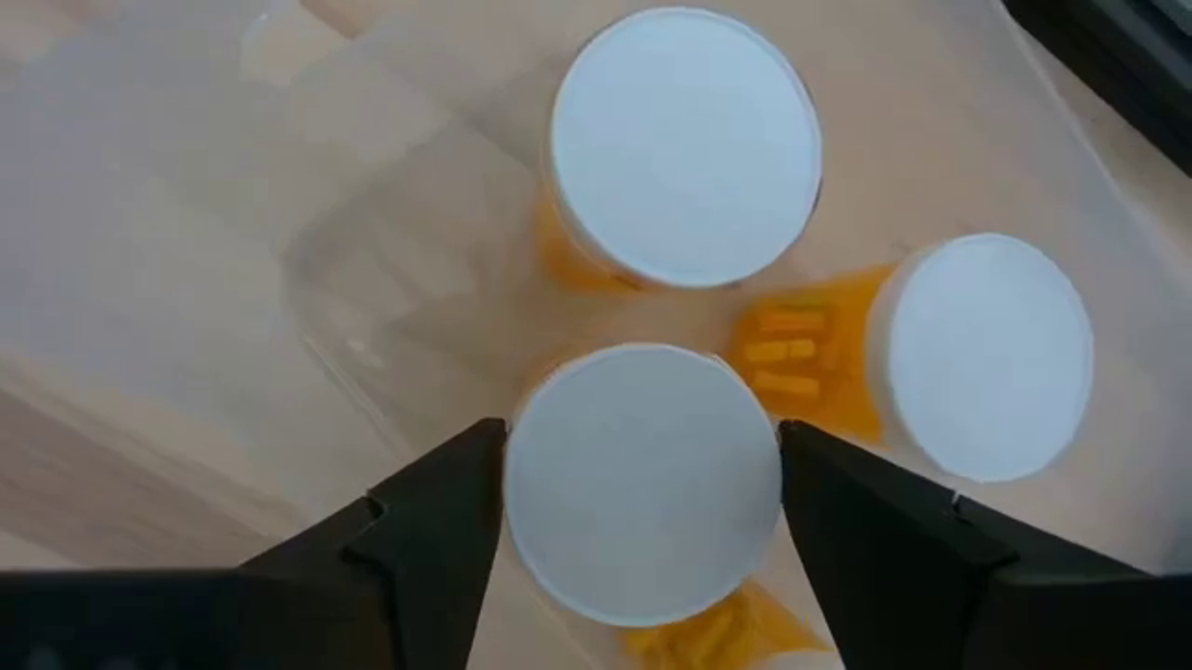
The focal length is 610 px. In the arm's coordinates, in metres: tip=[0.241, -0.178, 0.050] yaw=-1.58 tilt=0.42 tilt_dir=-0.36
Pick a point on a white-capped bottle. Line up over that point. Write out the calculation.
White-capped bottle: at (645, 482)
Spot straight below the gripper: (651, 443)
Offset right in the picture ≈ -0.004 m
Offset up in the picture ≈ -0.005 m
Picture right, in the arm's axes = (cos(yaw), sin(yaw)) = (cos(-1.58), sin(-1.58)) = (-0.009, -1.000)
Picture up, in the arm's axes = (-sin(yaw), cos(yaw)) = (1.000, -0.009)
Move = offset right × picture right + offset up × picture up = -0.004 × (-0.009, -1.000) + (-0.005) × (1.000, -0.009) = (-0.005, 0.004) m
New position = tip + move = (0.241, -0.178) + (-0.005, 0.004) = (0.236, -0.174) m
Distance to move = √((-0.005)² + 0.004²) = 0.006 m
Already lined up (within 0.02 m)? 0.006 < 0.02, so yes
